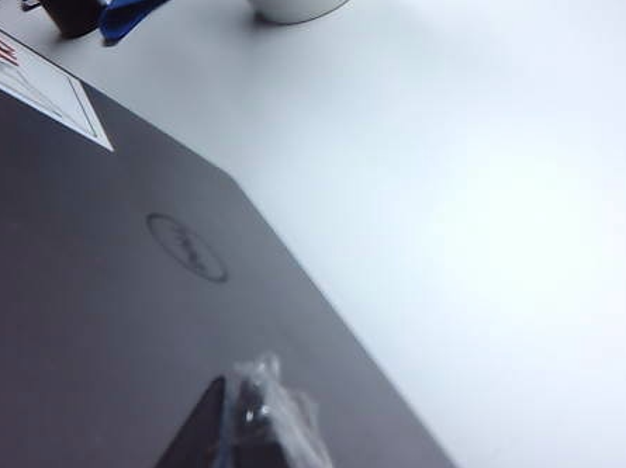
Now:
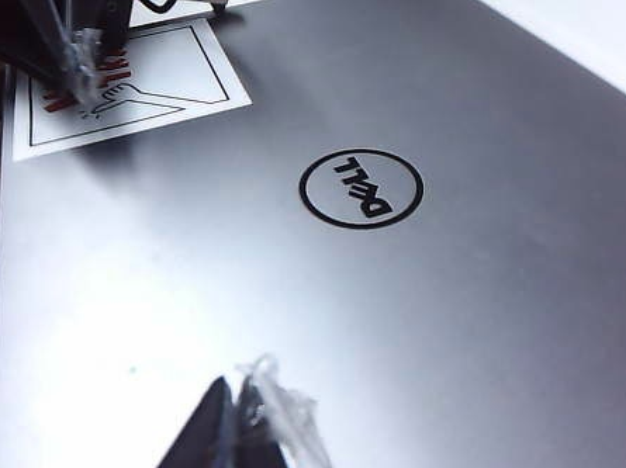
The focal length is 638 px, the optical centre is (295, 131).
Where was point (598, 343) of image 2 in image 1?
out of view
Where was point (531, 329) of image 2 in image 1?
out of view
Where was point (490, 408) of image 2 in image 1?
out of view
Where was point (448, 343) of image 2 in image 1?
out of view
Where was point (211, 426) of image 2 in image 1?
on the gripper
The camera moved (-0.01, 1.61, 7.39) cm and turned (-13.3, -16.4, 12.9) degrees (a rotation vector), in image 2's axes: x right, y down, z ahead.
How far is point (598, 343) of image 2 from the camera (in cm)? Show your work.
In image 1: out of view, so can't triangulate
Depth by eye: about 17.3 cm
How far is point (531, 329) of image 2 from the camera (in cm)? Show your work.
In image 1: out of view, so can't triangulate
Depth by eye: about 17.9 cm
